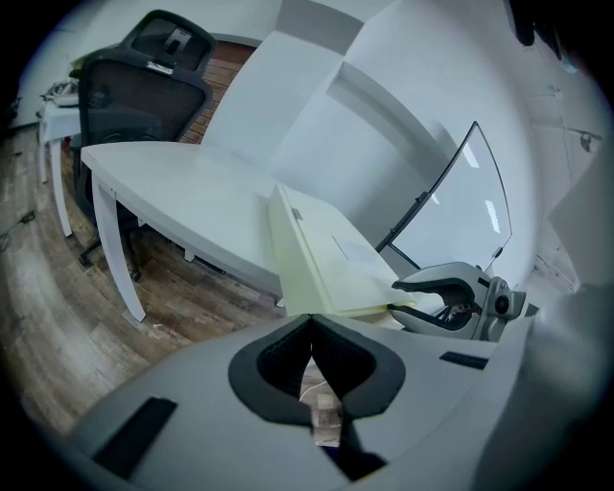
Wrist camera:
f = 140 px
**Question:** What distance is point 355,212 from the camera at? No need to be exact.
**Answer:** roughly 0.91 meters

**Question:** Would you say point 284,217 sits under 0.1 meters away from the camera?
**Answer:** no

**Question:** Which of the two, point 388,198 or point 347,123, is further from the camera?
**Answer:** point 388,198

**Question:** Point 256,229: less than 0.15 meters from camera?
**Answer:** no

